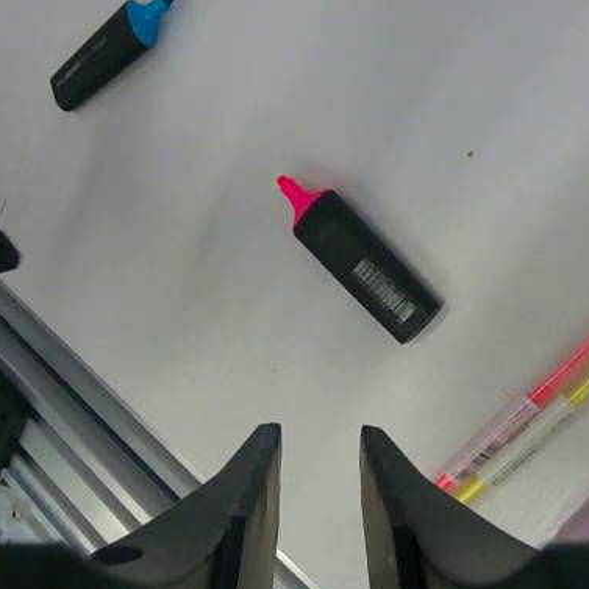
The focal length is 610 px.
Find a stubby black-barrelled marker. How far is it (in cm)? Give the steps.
Position in the image: (127, 35)
Edges: (97, 30), (130, 63)
Size in the image = √((130 − 97)² + (63 − 30)²) = 47 px
Physical size ≈ 2.5 cm
Depth = focal length × physical size / size in the image = 610 × 2.5 / 47 = 32.4 cm
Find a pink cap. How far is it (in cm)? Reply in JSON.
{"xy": [300, 199], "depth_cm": 27.9}
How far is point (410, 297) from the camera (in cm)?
25.8
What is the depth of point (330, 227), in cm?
27.0
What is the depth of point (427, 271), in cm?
26.5
